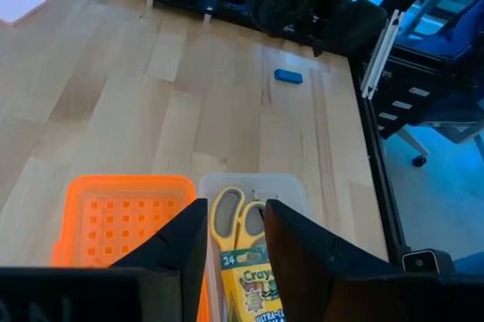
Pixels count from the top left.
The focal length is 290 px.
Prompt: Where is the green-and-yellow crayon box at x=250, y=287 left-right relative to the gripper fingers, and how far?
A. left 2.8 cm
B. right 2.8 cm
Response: B

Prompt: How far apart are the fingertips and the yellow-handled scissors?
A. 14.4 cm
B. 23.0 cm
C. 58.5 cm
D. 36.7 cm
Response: B

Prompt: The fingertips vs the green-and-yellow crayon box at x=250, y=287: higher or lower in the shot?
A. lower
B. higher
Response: B

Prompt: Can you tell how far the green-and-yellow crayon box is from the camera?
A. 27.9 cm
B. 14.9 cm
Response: A

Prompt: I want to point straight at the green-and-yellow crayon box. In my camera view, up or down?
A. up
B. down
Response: B

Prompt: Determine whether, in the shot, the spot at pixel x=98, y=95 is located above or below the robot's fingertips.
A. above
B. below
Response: A

